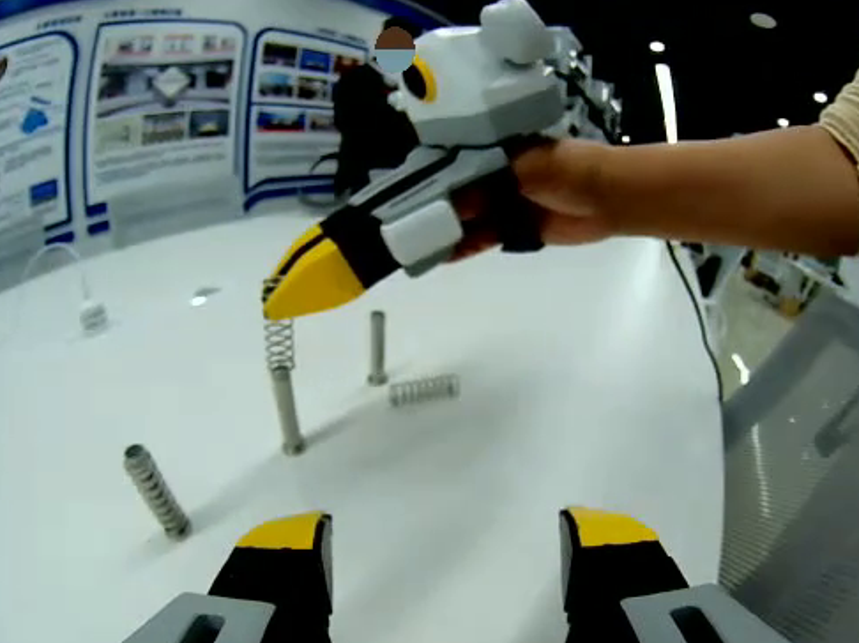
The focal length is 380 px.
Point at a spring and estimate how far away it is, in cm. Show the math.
Position in the image: (419, 391)
Endpoints: (389, 396), (458, 383)
Span in pixels = √((458 - 389)² + (396 - 383)²) = 70 px
Real span ≈ 5.4 cm
Depth = focal length × real span / span in pixels = 380 × 5.4 / 70 = 29.3 cm
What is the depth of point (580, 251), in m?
0.87
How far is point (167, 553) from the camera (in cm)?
13.0
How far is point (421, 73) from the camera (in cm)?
14.8
